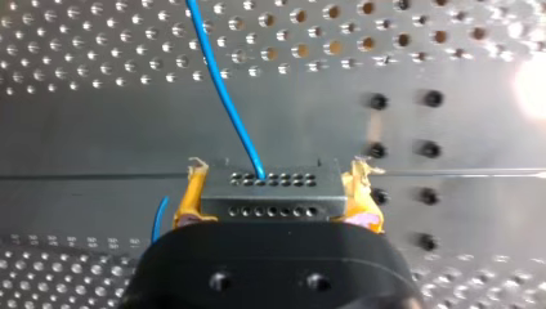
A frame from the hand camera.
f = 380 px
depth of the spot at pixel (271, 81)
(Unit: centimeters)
25.0 cm
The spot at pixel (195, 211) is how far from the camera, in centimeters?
11.6 cm
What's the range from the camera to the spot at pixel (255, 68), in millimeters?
253 mm
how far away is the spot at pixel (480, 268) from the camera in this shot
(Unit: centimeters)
24.5 cm
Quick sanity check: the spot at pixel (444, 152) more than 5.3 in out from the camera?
yes
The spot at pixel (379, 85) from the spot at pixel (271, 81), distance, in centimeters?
6.8 cm
